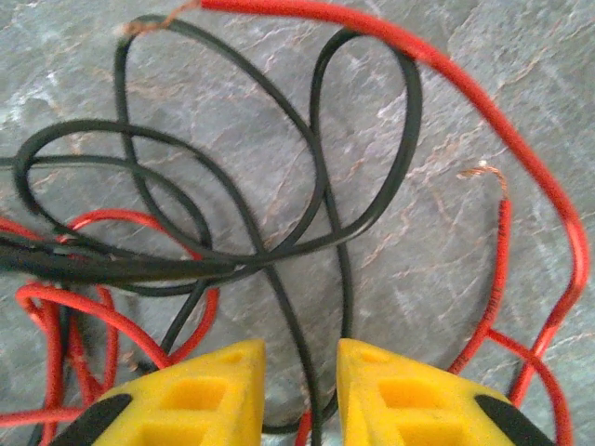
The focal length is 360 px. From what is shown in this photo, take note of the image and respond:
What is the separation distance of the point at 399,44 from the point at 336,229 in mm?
61

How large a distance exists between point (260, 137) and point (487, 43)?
0.078 metres

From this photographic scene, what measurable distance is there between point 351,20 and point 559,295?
107mm

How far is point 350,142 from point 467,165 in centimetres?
3.7

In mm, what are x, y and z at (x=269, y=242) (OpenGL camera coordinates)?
(-10, -7, -117)

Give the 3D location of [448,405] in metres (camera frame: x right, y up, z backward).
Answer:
(0.025, -0.032, -0.062)

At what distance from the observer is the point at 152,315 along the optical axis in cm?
11.8

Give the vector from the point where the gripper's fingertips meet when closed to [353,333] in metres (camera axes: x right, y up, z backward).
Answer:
(0.016, -0.001, -0.022)

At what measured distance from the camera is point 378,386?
0.068 metres

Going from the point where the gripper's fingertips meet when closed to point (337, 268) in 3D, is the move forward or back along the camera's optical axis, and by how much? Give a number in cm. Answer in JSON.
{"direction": "forward", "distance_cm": 2.2}

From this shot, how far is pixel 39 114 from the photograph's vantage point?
12.0 cm

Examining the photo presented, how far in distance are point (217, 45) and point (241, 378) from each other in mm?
101

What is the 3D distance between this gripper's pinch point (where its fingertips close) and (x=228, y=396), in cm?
3.2

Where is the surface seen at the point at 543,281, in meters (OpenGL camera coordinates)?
(0.076, -0.019, -0.113)

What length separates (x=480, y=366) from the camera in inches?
4.46

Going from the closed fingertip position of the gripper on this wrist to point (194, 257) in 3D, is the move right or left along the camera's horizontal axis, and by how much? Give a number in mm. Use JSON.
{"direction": "left", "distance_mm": 34}

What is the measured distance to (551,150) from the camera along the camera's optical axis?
0.113 metres

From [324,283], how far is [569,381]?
0.082m

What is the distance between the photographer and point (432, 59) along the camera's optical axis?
0.370ft

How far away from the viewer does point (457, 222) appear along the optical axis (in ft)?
0.375

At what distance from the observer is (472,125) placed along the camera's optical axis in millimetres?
115

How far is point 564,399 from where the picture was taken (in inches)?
4.37
